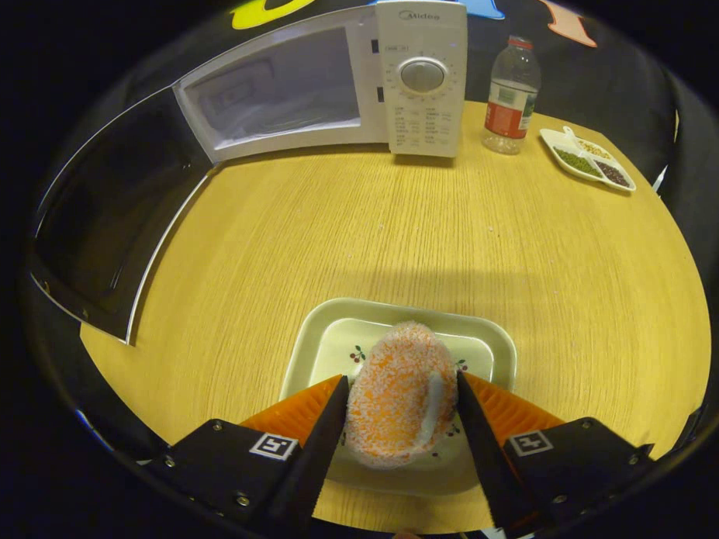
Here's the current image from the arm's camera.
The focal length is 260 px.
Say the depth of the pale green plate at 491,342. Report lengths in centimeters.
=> 15.0 centimeters.
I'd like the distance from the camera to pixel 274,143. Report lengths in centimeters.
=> 31.6 centimeters.
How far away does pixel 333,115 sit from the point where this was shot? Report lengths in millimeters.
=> 312 millimeters.
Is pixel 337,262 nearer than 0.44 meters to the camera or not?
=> Yes.
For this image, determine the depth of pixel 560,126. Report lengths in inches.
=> 12.1 inches.
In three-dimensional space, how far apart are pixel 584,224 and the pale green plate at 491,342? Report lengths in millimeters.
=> 195 millimeters.
